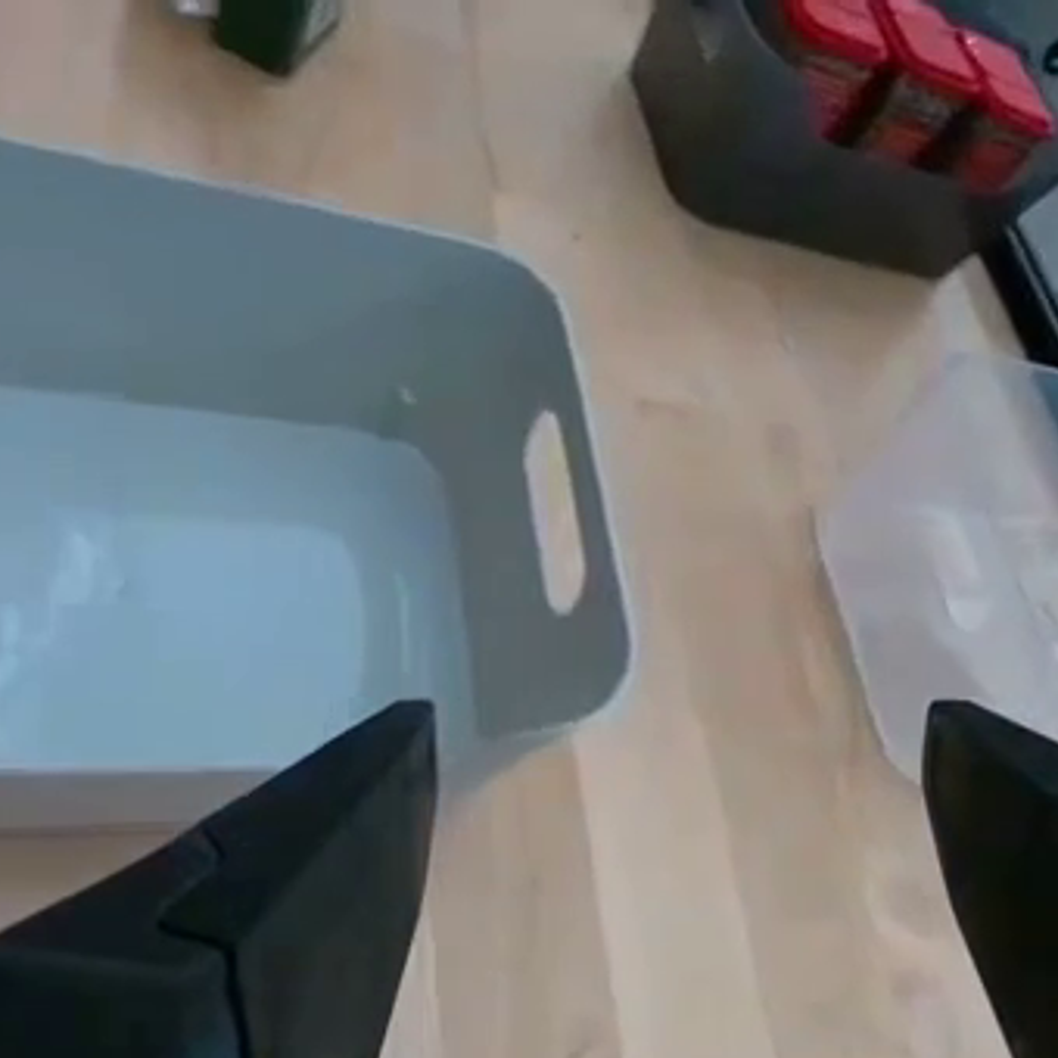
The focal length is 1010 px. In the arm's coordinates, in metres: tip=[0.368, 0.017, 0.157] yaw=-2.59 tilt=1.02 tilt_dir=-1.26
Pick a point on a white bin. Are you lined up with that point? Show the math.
White bin: pixel (57, 514)
Where the gripper would land, going straight down: (368, 1022)
Offset right in the image ≈ -0.099 m
Offset up in the image ≈ 0.115 m
Image right, in the arm's axes = (cos(yaw), sin(yaw)) = (cos(-2.59), sin(-2.59)) = (-0.852, -0.524)
Image up, in the arm's axes = (-sin(yaw), cos(yaw)) = (0.524, -0.852)
Move = offset right × image right + offset up × image up = -0.099 × (-0.852, -0.524) + 0.115 × (0.524, -0.852) = (0.145, -0.046) m
New position = tip + move = (0.368, 0.017) + (0.145, -0.046) = (0.513, -0.029) m
Length of the move = √(0.145² + (-0.046)²) = 0.152 m
Lined up (within 0.02 m)? 0.152 ≥ 0.02, so no
